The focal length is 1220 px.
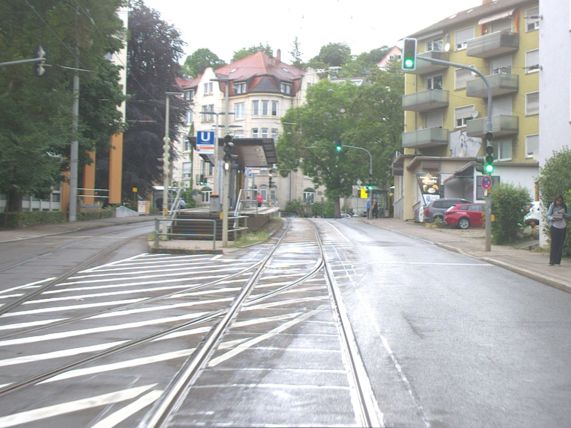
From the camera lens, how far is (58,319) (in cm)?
1508

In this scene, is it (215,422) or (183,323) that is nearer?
(215,422)

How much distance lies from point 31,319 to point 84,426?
691cm

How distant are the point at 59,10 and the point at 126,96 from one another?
1348 cm

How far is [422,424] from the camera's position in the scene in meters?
8.33

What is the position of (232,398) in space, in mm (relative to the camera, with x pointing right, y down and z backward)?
(-402, 1398, -9321)

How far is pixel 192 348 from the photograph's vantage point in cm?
1233

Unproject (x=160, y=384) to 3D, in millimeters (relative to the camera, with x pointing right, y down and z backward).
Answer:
(-1022, 1381, -9978)

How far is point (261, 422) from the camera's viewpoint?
8.37 m

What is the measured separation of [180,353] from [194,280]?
34.0ft

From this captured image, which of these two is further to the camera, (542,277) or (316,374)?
(542,277)

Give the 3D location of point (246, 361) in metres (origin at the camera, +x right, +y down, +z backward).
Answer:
(-0.37, 1.37, -11.47)

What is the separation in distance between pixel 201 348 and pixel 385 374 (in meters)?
2.39

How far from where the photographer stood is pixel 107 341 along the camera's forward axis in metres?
13.0

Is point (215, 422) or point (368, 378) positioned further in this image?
point (368, 378)

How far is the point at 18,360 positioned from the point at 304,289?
10.0 m

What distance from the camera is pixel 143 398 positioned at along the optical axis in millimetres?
9261

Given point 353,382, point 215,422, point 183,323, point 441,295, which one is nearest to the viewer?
point 215,422

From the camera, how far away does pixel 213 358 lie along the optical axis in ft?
39.2

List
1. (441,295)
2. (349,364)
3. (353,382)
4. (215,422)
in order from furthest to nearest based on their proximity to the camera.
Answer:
(441,295)
(349,364)
(353,382)
(215,422)

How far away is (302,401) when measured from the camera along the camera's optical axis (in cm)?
917

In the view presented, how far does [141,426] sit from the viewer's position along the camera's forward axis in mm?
8280

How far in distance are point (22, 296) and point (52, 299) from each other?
72 cm
